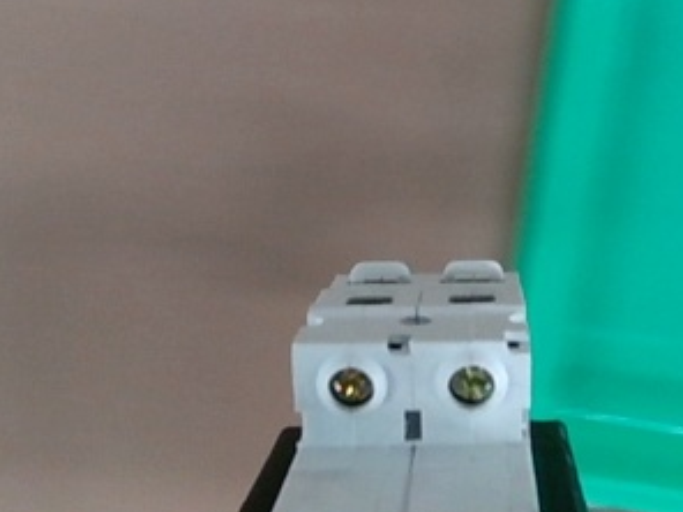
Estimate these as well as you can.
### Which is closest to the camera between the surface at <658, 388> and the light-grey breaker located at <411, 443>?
the light-grey breaker located at <411, 443>

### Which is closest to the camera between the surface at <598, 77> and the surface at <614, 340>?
the surface at <598, 77>

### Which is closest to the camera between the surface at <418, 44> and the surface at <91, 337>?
the surface at <418, 44>

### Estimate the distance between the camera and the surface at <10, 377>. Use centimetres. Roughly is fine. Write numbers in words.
forty-five centimetres

